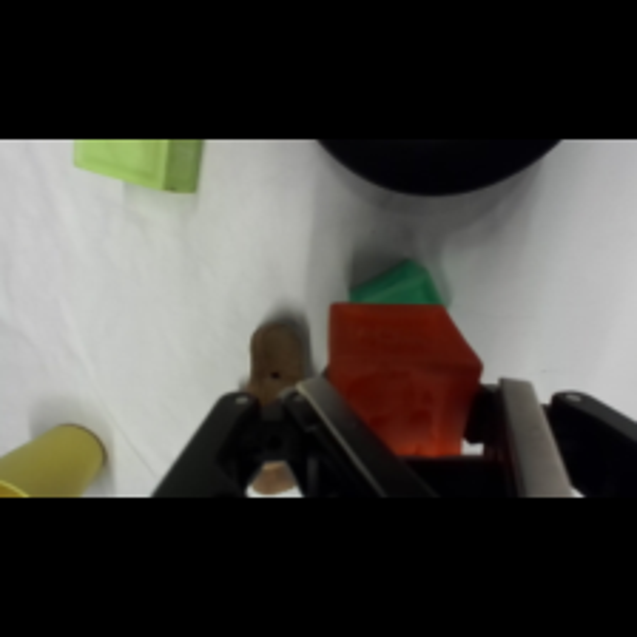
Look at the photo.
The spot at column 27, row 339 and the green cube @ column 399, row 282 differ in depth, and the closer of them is the green cube @ column 399, row 282.
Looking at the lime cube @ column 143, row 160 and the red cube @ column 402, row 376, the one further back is the lime cube.
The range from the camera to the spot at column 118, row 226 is 264 mm.
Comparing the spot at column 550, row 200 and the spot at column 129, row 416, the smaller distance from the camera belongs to the spot at column 550, row 200.
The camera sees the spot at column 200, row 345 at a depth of 288 mm.
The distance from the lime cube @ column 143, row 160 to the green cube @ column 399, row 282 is 169 mm.
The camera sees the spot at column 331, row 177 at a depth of 246 mm.
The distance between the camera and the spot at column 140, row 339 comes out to 289 mm.
